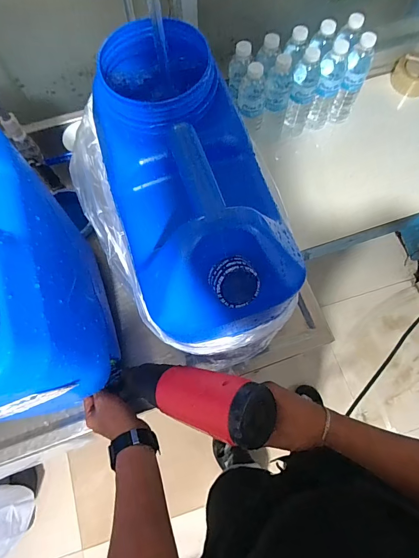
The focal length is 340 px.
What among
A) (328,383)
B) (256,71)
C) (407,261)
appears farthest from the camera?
(407,261)

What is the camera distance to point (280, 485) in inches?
21.91

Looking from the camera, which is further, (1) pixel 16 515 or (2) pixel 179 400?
(1) pixel 16 515

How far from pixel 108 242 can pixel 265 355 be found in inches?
15.44

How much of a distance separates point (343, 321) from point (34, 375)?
54.72 inches

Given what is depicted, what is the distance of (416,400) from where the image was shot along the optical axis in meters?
1.40

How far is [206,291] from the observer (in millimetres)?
297

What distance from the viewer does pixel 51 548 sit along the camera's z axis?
1.34 metres

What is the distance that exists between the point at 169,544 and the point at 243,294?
339 millimetres

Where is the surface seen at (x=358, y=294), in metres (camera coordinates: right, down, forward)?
(0.666, 0.070, 1.526)

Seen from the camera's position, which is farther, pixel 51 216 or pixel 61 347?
pixel 51 216

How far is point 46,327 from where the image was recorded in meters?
0.33

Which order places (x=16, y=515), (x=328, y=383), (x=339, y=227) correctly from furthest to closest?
1. (x=328, y=383)
2. (x=16, y=515)
3. (x=339, y=227)

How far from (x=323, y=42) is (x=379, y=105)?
1.012ft

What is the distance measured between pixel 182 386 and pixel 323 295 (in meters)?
1.14

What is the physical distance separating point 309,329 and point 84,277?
426mm

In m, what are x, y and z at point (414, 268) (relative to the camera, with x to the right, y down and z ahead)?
(0.953, -0.047, 1.591)

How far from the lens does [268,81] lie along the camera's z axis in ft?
2.37

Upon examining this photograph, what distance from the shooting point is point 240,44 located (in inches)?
27.39

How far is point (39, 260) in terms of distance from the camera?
369mm

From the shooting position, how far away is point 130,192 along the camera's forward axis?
1.229ft

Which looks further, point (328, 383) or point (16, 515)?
point (328, 383)

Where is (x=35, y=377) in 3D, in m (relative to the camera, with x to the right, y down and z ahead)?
(-0.160, 0.091, 0.314)
